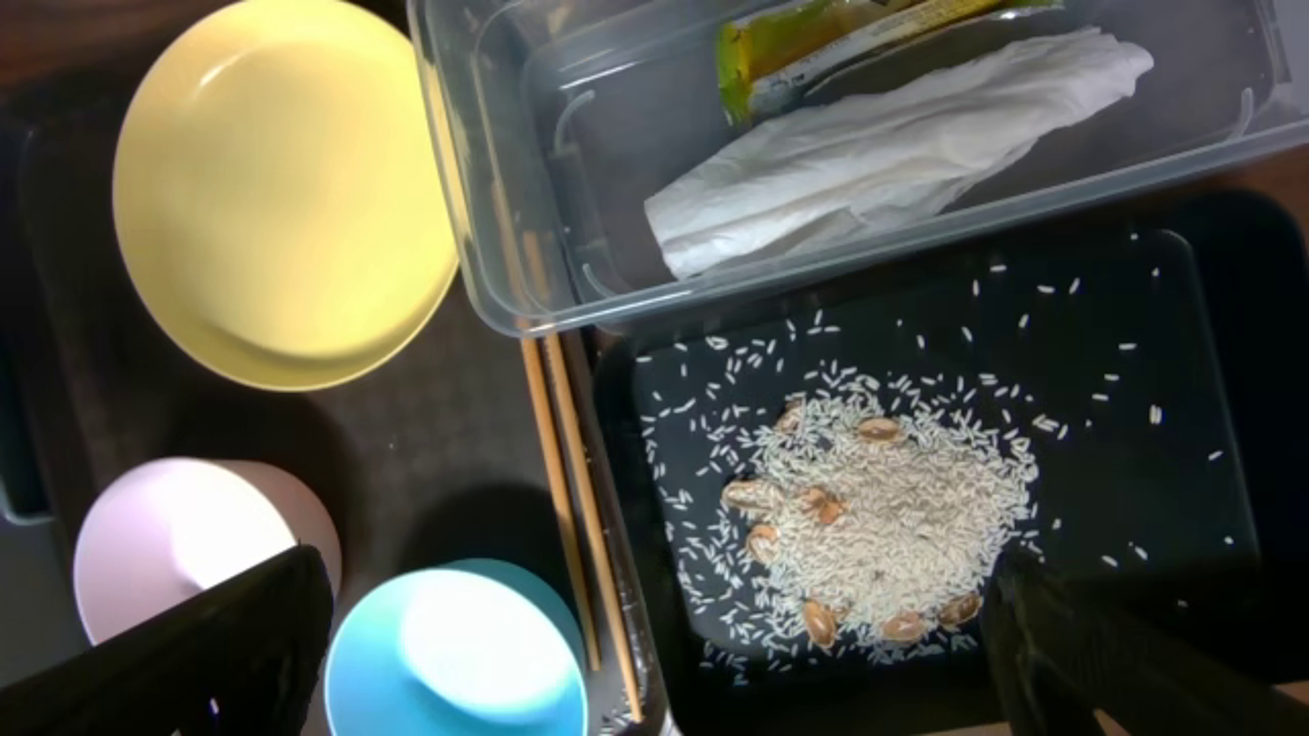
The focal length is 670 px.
**Question:** What's the spatial distance between the white napkin at (x=847, y=170) and the light blue dish at (x=457, y=645)?
**Answer:** About 11.3 in.

**Question:** What width must the gripper clear to close on the white napkin?
**Answer:** About 2.0 in.

**Question:** What's the biggest dimension of the white napkin?
**Answer:** About 7.6 in.

**Question:** checking depth order, the white napkin or the light blue dish nearer the camera?
**Answer:** The white napkin.

